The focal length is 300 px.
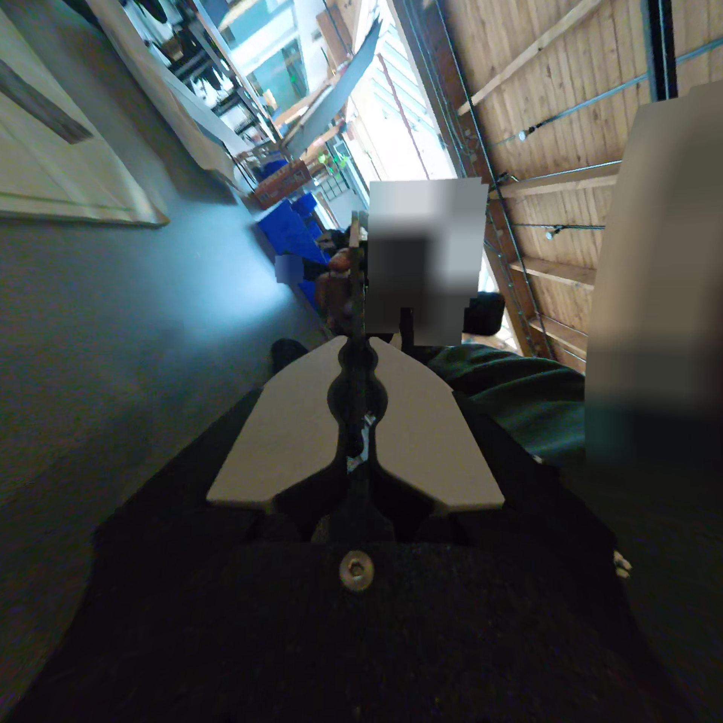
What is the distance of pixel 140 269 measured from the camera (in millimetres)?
214

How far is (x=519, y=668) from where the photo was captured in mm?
40

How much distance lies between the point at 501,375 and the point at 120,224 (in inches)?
16.53

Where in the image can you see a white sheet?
(59, 175)

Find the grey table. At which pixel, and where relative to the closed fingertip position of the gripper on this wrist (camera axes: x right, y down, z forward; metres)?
(97, 351), offset (-0.131, 0.004, 0.008)

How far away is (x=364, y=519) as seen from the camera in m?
0.276

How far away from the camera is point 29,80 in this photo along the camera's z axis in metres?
0.207

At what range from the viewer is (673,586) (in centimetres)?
17.0

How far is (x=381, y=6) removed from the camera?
13.717 ft

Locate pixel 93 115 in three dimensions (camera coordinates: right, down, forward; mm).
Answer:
(-231, -212, 262)

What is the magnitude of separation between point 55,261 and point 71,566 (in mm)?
145

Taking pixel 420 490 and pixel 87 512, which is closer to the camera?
pixel 420 490

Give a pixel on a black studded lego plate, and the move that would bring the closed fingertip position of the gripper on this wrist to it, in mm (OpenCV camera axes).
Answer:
[355, 281], offset (-1, -25, -15)

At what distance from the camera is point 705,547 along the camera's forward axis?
0.182m

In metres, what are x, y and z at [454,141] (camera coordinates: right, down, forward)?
(1.293, -3.059, 4.209)

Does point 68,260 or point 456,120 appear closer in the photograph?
point 68,260

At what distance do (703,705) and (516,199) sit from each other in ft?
17.696

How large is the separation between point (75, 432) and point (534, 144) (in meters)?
4.838

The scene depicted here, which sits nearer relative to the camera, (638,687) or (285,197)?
(638,687)

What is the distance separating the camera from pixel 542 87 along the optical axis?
307.4 centimetres

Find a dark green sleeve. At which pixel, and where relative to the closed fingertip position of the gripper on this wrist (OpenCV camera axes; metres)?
(508, 383), offset (0.178, 0.036, 0.220)
